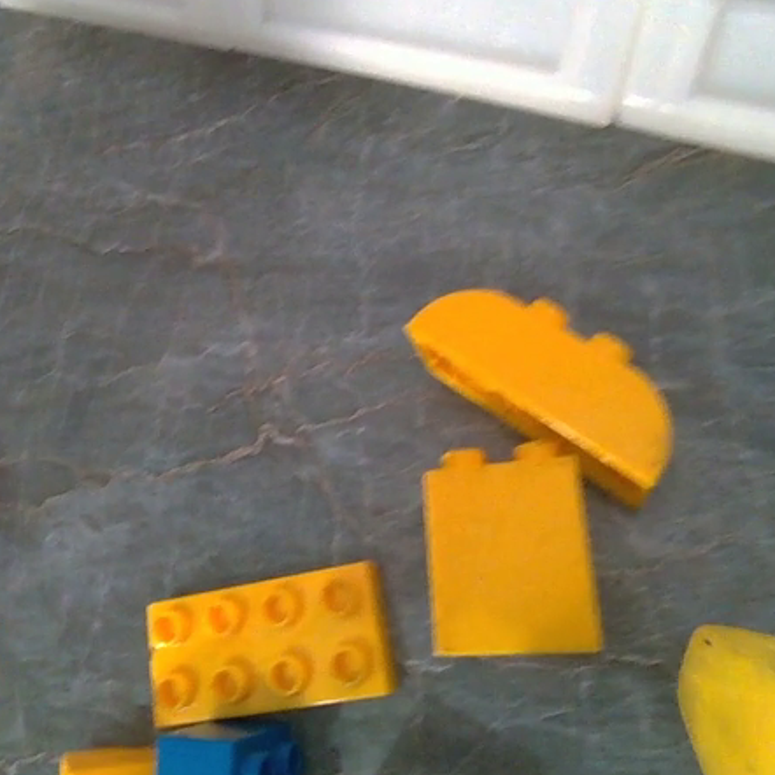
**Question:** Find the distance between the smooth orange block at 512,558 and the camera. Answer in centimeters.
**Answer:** About 13.9 centimeters.

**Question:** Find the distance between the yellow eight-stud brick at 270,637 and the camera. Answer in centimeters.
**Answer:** About 17.2 centimeters.

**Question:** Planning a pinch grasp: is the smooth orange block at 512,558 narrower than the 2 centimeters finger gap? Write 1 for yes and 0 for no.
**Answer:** 0

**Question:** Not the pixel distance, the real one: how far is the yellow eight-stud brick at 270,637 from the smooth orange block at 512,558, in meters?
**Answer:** About 0.068 meters.

